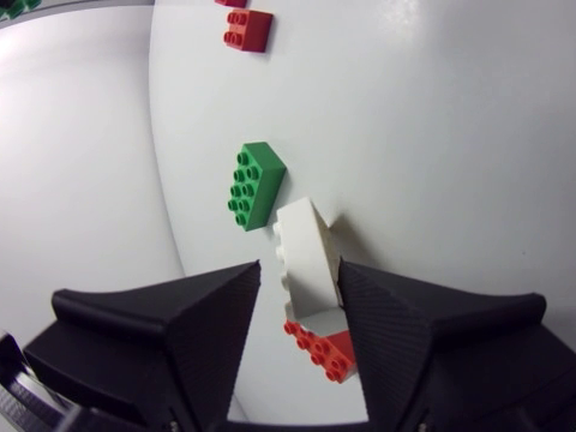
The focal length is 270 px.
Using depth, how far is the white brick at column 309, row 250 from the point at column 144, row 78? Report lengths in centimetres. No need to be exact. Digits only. 92
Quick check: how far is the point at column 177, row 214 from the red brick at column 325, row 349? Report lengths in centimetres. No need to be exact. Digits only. 48
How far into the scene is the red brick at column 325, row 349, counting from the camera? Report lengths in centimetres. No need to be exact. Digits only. 15
